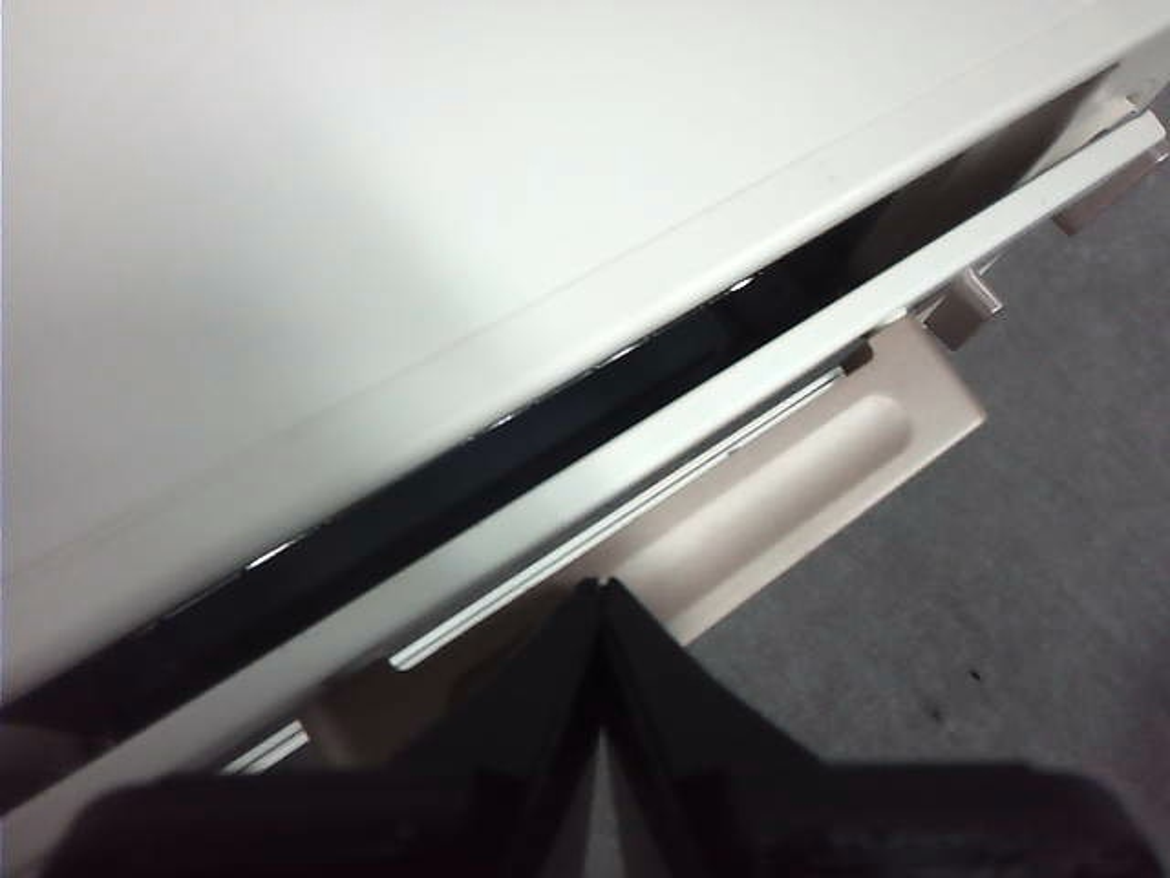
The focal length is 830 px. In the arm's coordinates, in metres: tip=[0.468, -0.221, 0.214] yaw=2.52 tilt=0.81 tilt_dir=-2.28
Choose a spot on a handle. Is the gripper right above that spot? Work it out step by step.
Handle: at (823, 467)
Going straight down, the gripper lands at: (605, 639)
Gap right in the image ≈ 0.036 m
Gap up in the image ≈ 0.030 m
Image right, in the arm's axes = (cos(yaw), sin(yaw)) = (cos(2.52), sin(2.52)) = (-0.813, 0.582)
Image up, in the arm's axes = (-sin(yaw), cos(yaw)) = (-0.582, -0.813)
Move = gap right × image right + gap up × image up = 0.036 × (-0.813, 0.582) + 0.030 × (-0.582, -0.813) = (-0.047, -0.003) m
Goal = tip + move = (0.468, -0.221) + (-0.047, -0.003) = (0.421, -0.224) m
Length of the move = √((-0.047)² + (-0.003)²) = 0.047 m
Lined up (within 0.02 m)? 0.047 ≥ 0.02, so no
